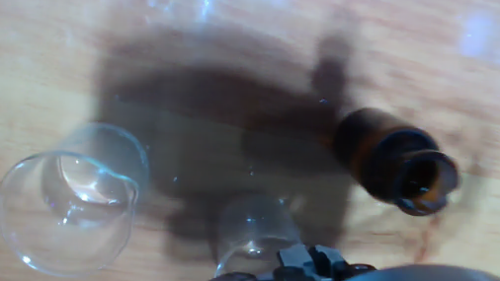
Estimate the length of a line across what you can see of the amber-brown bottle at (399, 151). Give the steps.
True size ≈ 5.3 cm
Endpoints: (376, 198), (413, 125)
Size in the image = sqrt((413 - 376)^2 + (198 - 125)^2) = 82 px
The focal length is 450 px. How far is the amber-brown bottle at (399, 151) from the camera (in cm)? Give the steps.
Depth = focal length * true size / size in the image = 450 * 5.3 / 82 = 29.1 cm
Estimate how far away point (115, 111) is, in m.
0.35
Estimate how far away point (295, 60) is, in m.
0.34
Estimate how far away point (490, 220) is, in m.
0.40
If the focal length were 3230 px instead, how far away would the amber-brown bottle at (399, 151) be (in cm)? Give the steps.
Depth = focal length * true size / size in the image = 3230 * 5.3 / 82 = 208.8 cm
